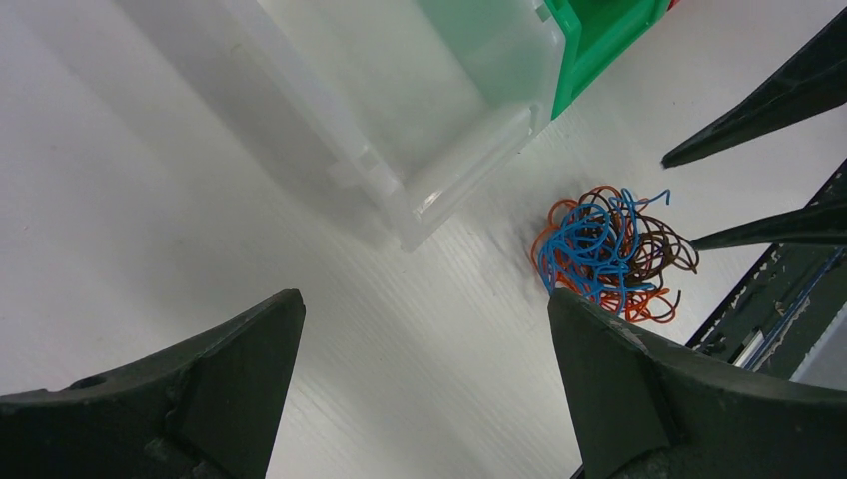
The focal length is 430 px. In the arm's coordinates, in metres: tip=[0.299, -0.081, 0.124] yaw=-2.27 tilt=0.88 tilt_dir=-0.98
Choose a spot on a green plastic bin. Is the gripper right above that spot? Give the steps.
Green plastic bin: at (604, 24)
Spot straight below the gripper: (364, 263)
Error right in the picture ≈ 0.143 m
Error up in the picture ≈ 0.147 m
Picture right, in the arm's axes = (cos(yaw), sin(yaw)) = (cos(-2.27), sin(-2.27)) = (-0.644, -0.765)
Picture up, in the arm's axes = (-sin(yaw), cos(yaw)) = (0.765, -0.644)
Move = error right × picture right + error up × picture up = 0.143 × (-0.644, -0.765) + 0.147 × (0.765, -0.644) = (0.020, -0.204) m
New position = tip + move = (0.299, -0.081) + (0.020, -0.204) = (0.319, -0.285) m
Distance to move = √(0.020² + (-0.204)²) = 0.205 m
Lined up (within 0.02 m)? 0.205 ≥ 0.02, so no
